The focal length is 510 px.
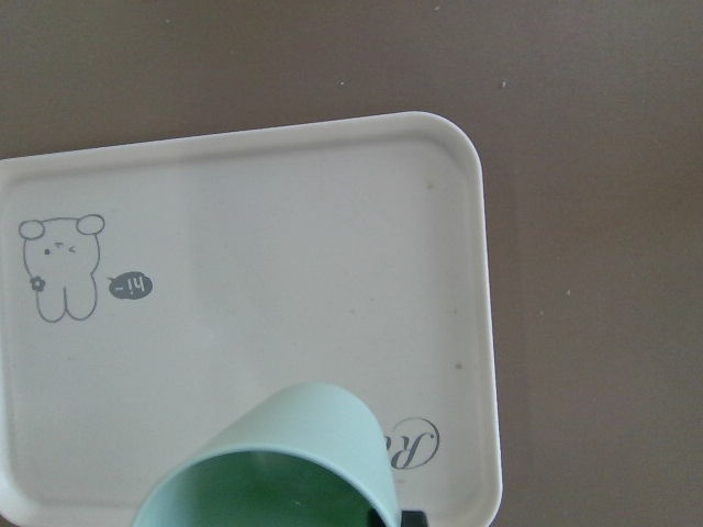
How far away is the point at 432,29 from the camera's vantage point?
26.5 centimetres

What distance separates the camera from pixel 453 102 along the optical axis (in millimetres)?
263

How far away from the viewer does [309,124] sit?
10.82 inches

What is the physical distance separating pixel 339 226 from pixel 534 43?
13.5 cm

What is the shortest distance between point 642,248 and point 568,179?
0.049 meters

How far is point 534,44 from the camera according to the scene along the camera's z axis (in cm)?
25.5

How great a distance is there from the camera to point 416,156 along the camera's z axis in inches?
10.45

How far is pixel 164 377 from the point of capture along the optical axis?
296mm

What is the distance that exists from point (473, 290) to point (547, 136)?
8.6 cm

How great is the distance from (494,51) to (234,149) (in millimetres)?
148

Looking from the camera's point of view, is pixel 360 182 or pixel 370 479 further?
pixel 360 182

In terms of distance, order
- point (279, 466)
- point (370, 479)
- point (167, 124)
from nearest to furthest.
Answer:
point (370, 479), point (279, 466), point (167, 124)

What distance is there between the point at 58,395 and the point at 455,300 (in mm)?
245

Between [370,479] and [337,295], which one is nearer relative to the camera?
[370,479]

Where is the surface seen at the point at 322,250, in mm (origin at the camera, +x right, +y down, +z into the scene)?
(-17, -6, 277)

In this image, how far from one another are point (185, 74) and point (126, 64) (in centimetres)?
3.8

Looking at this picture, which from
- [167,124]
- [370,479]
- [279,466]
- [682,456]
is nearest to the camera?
[370,479]

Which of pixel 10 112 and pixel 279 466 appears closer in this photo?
pixel 279 466

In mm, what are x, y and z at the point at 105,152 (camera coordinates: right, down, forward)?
(-144, -64, 296)

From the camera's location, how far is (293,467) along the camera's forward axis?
8.70 inches

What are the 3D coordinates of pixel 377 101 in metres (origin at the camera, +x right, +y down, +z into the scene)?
(0.013, -0.086, 0.271)

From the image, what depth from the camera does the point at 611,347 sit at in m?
0.251

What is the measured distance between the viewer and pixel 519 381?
0.260 m
